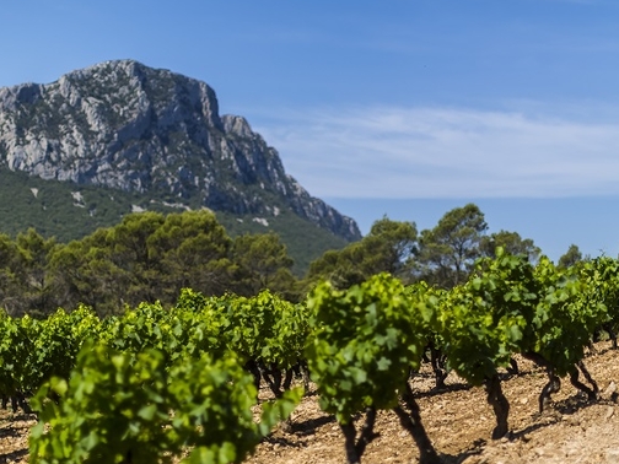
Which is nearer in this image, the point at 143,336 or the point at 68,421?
the point at 68,421

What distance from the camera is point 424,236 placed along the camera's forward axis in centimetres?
7424

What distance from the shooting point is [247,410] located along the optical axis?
9.00 m

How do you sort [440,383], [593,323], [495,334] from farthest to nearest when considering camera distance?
[440,383] > [593,323] > [495,334]

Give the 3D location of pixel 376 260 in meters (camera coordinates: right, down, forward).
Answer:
(6.37, 2.75, 74.32)

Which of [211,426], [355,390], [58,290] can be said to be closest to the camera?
[211,426]

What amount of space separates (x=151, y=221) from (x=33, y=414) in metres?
36.1

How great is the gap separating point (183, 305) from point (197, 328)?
64.4 feet

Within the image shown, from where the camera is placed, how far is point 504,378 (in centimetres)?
2624

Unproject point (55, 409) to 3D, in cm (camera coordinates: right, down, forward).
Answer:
(-311, 218, 960)

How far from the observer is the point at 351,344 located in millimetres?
11478

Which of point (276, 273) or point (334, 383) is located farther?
point (276, 273)

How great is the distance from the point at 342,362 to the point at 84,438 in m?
3.96

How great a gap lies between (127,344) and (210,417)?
15354 mm

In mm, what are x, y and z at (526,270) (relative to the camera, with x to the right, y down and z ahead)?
(4495, 803, 16163)

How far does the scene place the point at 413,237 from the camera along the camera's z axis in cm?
7556

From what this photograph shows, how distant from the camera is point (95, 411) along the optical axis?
8839 mm

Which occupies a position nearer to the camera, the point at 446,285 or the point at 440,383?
the point at 440,383

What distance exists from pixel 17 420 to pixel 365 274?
45.5 m

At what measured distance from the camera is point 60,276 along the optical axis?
66727mm

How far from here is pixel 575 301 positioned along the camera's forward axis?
707 inches

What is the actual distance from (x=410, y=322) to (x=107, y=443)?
500 centimetres

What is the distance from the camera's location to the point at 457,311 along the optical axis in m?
14.7
